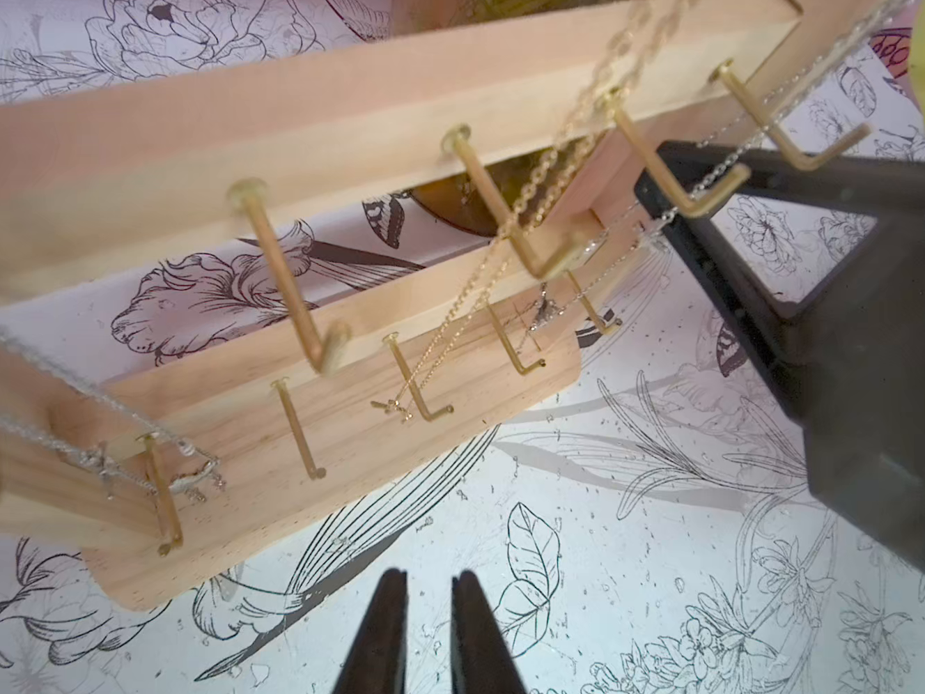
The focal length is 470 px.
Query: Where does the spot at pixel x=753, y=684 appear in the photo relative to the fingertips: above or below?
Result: below
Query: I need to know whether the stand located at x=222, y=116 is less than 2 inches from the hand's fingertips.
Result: no
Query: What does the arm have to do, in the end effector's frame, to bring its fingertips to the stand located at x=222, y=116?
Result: left 1.2 inches, up 3.3 inches and forward 0.5 inches
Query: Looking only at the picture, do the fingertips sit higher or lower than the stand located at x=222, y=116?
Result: lower
